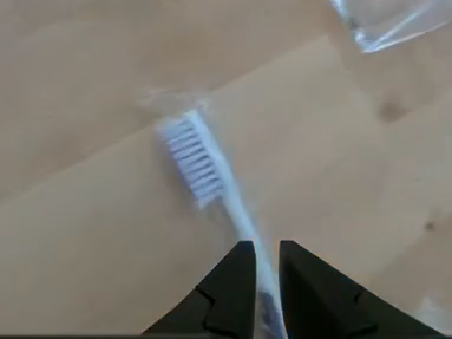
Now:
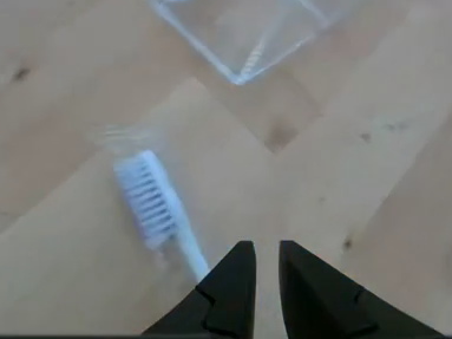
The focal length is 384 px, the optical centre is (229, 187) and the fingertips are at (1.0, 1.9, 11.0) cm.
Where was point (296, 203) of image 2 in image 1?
[390, 178]
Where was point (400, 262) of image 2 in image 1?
out of view
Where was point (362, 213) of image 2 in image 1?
[448, 203]
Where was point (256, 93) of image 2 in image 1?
[381, 65]
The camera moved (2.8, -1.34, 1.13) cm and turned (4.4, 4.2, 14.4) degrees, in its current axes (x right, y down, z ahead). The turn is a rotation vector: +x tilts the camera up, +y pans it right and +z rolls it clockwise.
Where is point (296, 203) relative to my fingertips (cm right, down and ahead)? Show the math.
In image 1: (390, 178)
Lens distortion: small
Corrected for the turn = (390, 178) rotated by (-4.4, -4.2, -14.4) degrees = (354, 172)
Shift in x = 354 - 296 = 58 px
Pixels from centre = 354 - 229 = 125 px
Depth = (focal length * move right - pixels from centre * move ahead) / shift = (384 * 2.8 - 125 * 1.13) / 58 = (1075.2 - 141.25) / 58 = 933.95 / 58 = 16.1 cm
Right of the camera = (x - centre x) * depth / focal length = (296 - 229) * 16.1 / 384 = 2.8 cm
Down from the camera = (y - centre y) * depth / focal length = (203 - 187) * 16.1 / 384 = 0.7 cm
Offset = (right, down, depth) - fingertips = (2.8, 0.7, 16.1) - (1.0, 1.9, 11.0) = (1.8, -1.2, 5.1) cm
Would closing now pinch that exact spot? no
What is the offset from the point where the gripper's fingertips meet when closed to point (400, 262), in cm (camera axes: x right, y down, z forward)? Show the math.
In image 1: out of view, so can't triangulate
Depth by eye ~ 15.8 cm
Right of the camera = (x - centre x) * depth / focal length = (400 - 229) * 15.8 / 384 = 7.0 cm
Down from the camera = (y - centre y) * depth / focal length = (262 - 187) * 15.8 / 384 = 3.1 cm
Offset = (right, down, depth) - fingertips = (7.0, 3.1, 15.8) - (1.0, 1.9, 11.0) = (6.0, 1.2, 4.8) cm
Would closing now pinch that exact spot? no
